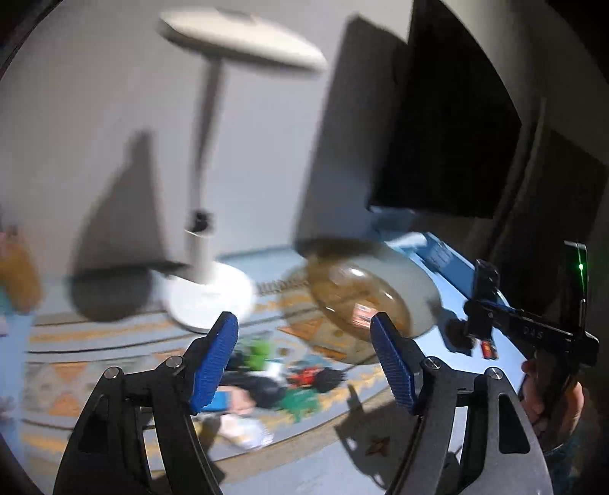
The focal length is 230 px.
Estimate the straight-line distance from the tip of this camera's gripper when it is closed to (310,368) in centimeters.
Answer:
19.6

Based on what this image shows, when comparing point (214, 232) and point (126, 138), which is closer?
point (126, 138)

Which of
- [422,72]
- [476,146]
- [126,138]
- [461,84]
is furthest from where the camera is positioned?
[476,146]

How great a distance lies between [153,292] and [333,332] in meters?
0.322

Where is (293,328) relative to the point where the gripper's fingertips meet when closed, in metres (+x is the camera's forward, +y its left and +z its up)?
(0.236, 0.013, -0.085)

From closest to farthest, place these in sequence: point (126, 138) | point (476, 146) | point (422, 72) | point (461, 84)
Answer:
point (126, 138) → point (422, 72) → point (461, 84) → point (476, 146)

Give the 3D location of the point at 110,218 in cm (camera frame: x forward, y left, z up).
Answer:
(30.0, 33.1, 6.2)

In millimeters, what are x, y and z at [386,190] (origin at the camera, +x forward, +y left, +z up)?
(418, -163, 122)

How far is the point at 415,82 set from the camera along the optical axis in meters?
0.297

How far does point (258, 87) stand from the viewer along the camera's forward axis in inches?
11.86

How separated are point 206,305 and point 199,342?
0.928 feet

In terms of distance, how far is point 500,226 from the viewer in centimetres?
127.3

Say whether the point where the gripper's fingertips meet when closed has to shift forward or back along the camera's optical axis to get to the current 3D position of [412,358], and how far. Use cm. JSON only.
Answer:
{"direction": "back", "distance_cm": 5.4}

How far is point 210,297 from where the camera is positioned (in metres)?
0.360

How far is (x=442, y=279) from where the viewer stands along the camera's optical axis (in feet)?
1.924

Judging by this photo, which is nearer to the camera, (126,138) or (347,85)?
(126,138)

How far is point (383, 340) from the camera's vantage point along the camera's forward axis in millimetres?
96

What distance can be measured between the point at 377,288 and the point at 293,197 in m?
0.263

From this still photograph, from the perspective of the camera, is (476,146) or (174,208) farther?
(476,146)

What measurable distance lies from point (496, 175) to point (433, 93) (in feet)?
1.965

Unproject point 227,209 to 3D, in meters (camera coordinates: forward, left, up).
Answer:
(0.408, 0.136, 0.081)

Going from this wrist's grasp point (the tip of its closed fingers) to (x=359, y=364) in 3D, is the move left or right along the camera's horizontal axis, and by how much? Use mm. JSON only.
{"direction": "right", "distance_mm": 89}

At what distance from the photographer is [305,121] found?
37.3 centimetres

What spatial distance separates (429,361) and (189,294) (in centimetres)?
36.5

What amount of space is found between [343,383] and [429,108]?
0.507 meters

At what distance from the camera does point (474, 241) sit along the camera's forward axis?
1194 millimetres

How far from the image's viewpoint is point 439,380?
60 mm
